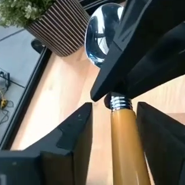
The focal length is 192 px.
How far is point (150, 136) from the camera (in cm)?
8.6
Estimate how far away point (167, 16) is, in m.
0.091
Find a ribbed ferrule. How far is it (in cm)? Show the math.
Position in the image: (118, 100)
Opposite edges: (110, 103), (131, 103)
Size in the image = 131 - 110 = 21 px
Actual size ≈ 1.3 cm
Depth = focal length · actual size / size in the image = 192 · 1.3 / 21 = 11.9 cm
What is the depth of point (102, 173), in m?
0.267
